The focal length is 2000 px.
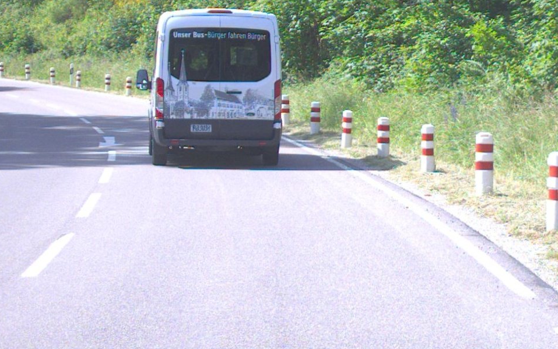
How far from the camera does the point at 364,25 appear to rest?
2004 inches

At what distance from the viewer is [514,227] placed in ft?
62.7

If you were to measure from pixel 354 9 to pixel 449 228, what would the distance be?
33.1m

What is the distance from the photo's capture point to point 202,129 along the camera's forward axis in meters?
30.1

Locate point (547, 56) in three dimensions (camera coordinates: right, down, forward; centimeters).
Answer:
(516, -224, 3823)

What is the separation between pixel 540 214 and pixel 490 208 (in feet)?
7.05

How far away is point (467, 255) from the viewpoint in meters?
16.3

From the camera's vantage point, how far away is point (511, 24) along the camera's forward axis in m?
38.5

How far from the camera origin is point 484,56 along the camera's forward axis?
41283 millimetres

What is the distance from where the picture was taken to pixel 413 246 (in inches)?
680

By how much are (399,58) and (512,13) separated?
7.03 metres

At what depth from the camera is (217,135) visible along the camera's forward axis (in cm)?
3025

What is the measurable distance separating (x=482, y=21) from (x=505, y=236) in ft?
85.6

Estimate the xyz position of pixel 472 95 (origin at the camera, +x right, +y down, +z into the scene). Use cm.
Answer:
(397, -161, 4084)

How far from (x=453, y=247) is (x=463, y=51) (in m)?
27.6

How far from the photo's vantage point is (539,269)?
15145 millimetres

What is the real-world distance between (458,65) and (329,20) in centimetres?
1827

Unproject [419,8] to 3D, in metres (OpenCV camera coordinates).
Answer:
(3.06, -3.59, 43.37)
